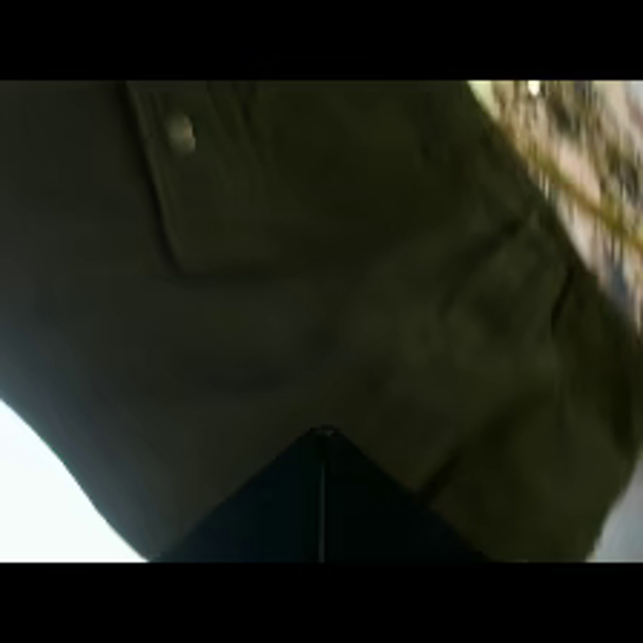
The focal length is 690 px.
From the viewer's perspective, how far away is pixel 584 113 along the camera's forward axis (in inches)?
20.76

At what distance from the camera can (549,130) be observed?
51.2cm

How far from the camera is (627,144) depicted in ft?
1.778

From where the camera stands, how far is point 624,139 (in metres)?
0.542

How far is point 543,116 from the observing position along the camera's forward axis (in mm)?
510
